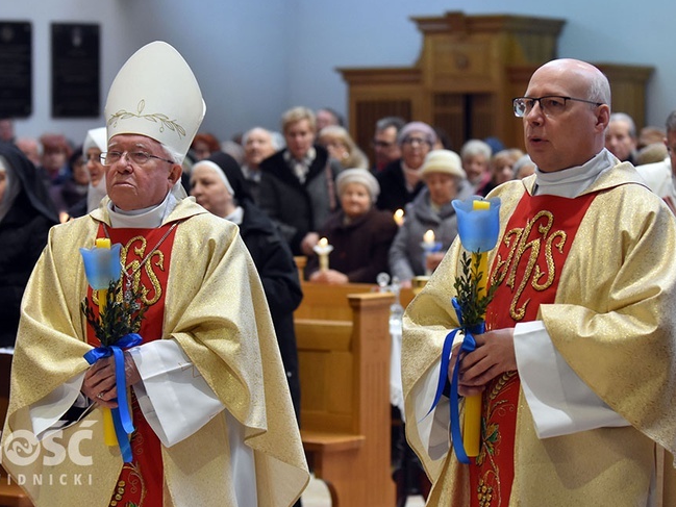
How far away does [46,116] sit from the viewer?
1700cm

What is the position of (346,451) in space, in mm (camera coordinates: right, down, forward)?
(38, 899, 6292)

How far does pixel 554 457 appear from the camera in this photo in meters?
3.54

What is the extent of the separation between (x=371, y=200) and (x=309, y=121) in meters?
1.26

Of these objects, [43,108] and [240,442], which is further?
[43,108]

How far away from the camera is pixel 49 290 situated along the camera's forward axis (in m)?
4.15

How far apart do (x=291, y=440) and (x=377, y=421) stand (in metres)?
2.25

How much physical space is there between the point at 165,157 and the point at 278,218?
5522mm

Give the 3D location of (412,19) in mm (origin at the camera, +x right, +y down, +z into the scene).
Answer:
(870, -2721, 16094)

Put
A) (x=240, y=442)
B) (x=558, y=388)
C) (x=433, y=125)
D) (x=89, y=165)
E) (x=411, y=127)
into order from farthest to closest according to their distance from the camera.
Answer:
(x=433, y=125) → (x=411, y=127) → (x=89, y=165) → (x=240, y=442) → (x=558, y=388)

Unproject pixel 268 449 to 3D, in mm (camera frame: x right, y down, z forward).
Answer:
(-211, 592, 4184)

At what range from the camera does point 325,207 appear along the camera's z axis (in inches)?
380

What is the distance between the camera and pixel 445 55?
16.0 metres

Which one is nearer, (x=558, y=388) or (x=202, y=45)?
(x=558, y=388)

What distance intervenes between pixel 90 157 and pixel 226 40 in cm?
1268

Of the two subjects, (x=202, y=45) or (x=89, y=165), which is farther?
(x=202, y=45)

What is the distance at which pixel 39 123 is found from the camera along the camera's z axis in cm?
1695

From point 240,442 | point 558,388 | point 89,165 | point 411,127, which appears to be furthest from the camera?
point 411,127

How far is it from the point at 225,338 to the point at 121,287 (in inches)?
13.3

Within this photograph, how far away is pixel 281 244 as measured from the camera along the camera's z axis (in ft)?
18.3

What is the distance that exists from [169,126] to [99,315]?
25.0 inches

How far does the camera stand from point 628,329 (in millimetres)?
3394

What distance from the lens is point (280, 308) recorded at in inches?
214
